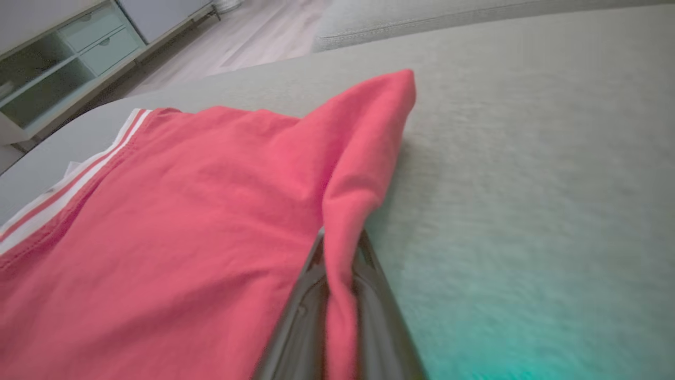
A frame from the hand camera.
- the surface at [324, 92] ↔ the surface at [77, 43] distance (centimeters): 213
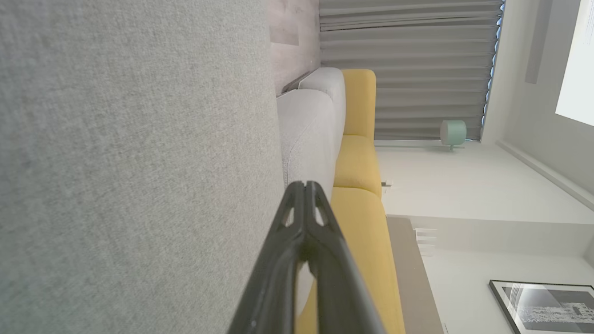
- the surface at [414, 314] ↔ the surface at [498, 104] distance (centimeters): 289
